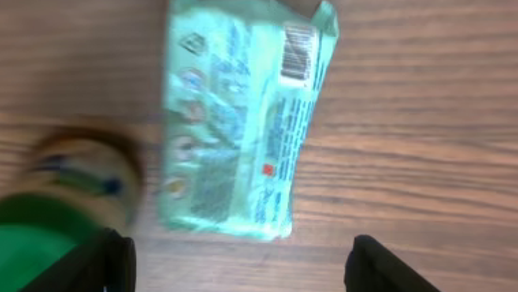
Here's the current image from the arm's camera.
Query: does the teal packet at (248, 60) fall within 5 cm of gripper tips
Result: no
